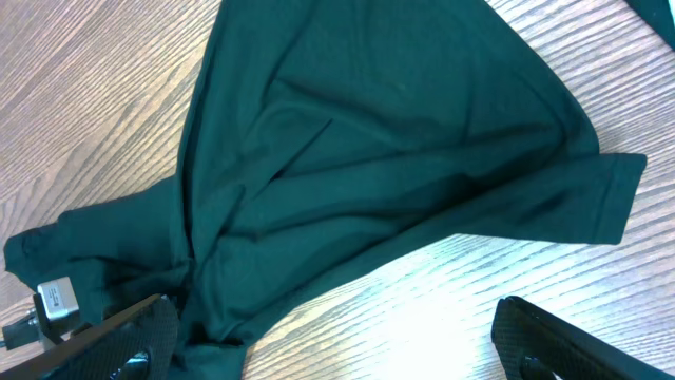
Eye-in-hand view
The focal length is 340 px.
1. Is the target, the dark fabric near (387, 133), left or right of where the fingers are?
right
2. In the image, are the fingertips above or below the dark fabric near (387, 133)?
below
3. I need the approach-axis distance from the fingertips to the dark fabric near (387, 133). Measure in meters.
0.22
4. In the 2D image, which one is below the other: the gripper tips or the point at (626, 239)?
the gripper tips
